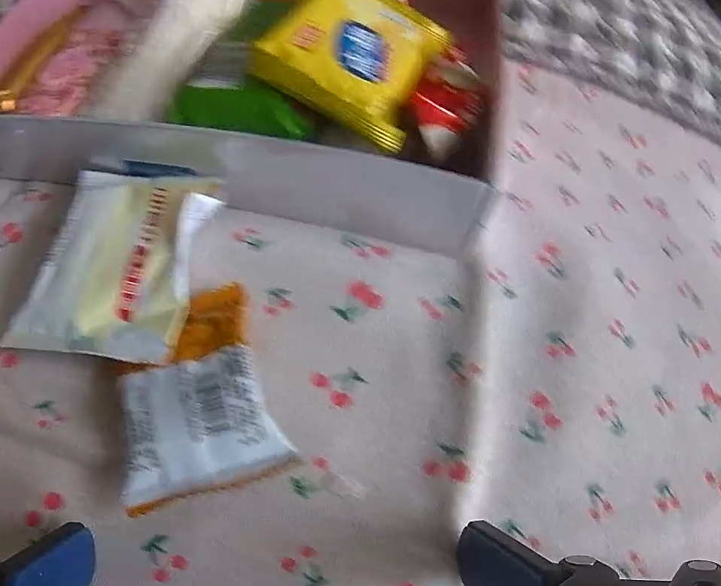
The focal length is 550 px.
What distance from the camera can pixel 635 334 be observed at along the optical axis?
0.215 m

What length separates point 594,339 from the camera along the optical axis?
0.208 m

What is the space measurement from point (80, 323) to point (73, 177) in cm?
8.9

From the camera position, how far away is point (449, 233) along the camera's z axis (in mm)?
214

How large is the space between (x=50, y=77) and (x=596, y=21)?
1.090ft

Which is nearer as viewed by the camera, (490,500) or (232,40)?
(490,500)

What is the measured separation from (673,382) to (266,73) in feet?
0.641

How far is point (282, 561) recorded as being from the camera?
13.9 cm

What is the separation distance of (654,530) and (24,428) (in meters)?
0.212

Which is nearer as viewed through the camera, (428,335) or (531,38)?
(428,335)

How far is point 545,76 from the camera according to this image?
1.080 feet

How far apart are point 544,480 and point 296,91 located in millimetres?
157

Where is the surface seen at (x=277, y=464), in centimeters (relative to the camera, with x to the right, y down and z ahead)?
(-2.3, 4.8, 15.1)

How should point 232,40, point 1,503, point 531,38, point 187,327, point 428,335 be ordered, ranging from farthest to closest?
point 531,38, point 232,40, point 428,335, point 187,327, point 1,503

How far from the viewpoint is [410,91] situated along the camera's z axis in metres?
0.214

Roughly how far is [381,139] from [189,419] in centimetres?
11.9

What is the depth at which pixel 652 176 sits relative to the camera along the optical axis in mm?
299

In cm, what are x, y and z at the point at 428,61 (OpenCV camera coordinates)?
(3.2, -10.2, 23.1)

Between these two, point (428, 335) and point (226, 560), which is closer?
point (226, 560)

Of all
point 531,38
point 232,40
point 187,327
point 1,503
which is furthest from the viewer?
point 531,38

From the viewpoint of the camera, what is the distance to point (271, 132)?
0.203m

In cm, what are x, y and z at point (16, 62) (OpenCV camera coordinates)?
(-18.2, -13.9, 25.2)

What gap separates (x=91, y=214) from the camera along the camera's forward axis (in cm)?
19.2
